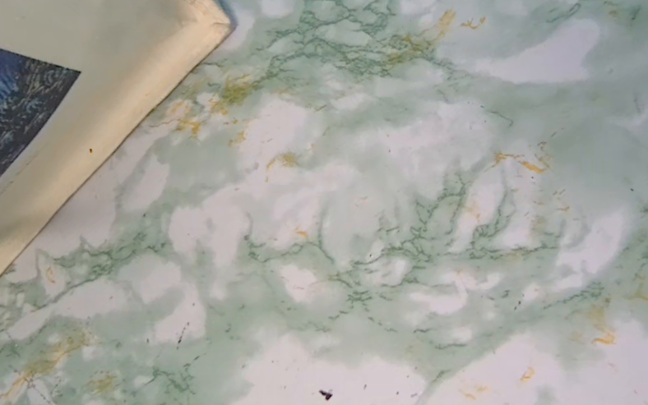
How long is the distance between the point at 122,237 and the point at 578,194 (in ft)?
0.912

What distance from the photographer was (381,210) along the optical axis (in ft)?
0.959

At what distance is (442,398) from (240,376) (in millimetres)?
115

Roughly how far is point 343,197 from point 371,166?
22 millimetres

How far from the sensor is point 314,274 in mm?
308

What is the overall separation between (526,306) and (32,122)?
0.277m

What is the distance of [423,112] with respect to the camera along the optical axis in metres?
0.287

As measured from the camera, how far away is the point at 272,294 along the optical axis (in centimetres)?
32.0

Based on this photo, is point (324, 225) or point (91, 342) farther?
point (91, 342)

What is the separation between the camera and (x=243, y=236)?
1.101 feet

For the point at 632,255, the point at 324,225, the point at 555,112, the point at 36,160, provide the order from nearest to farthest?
the point at 632,255, the point at 555,112, the point at 324,225, the point at 36,160

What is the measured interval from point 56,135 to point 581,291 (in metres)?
0.303

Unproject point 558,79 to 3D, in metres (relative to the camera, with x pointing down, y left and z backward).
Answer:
(-0.057, -0.117, -0.251)

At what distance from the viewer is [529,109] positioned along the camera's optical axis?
25.7 centimetres

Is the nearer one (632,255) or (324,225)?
(632,255)

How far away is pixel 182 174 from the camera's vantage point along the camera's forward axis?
36.5 centimetres

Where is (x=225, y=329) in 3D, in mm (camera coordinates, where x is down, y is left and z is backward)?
(64, 49, -333)

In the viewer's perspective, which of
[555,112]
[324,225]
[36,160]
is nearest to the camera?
[555,112]

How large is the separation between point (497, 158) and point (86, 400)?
0.910 feet

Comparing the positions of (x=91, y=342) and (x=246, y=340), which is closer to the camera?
(x=246, y=340)

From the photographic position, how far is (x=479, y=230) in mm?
263

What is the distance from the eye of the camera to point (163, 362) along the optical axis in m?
0.353

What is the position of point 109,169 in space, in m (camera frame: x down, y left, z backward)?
(-0.023, 0.132, -0.397)
